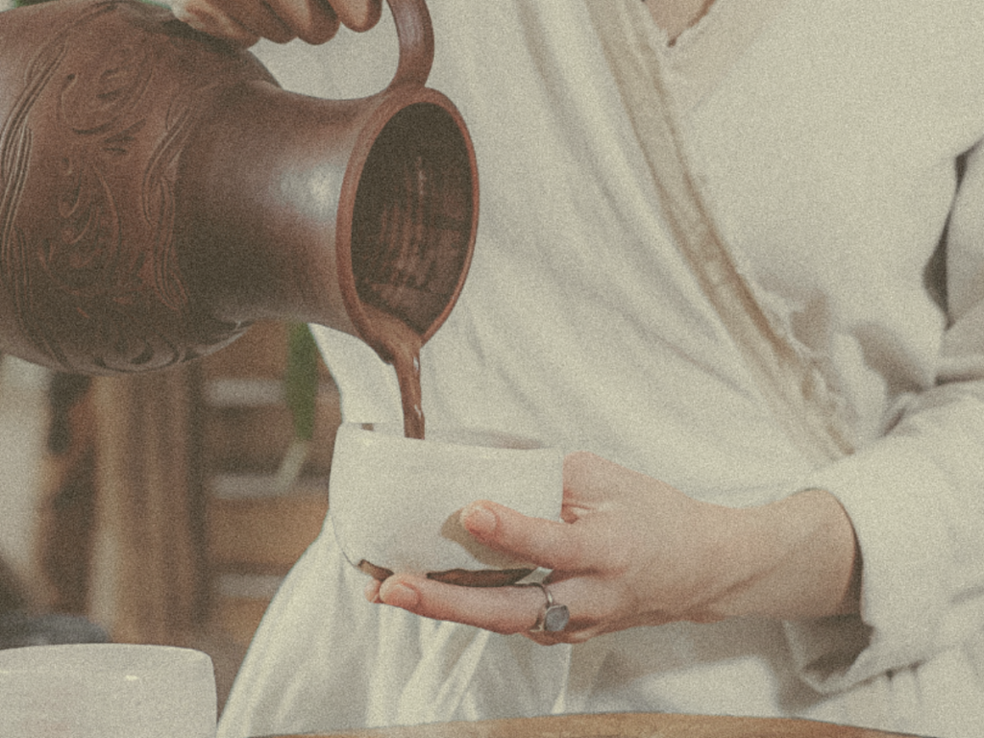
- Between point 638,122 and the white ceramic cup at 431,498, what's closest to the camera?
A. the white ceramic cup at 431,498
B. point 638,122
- A.
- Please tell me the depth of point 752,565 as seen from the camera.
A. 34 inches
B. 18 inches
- A.
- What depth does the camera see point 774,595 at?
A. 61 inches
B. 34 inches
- B.
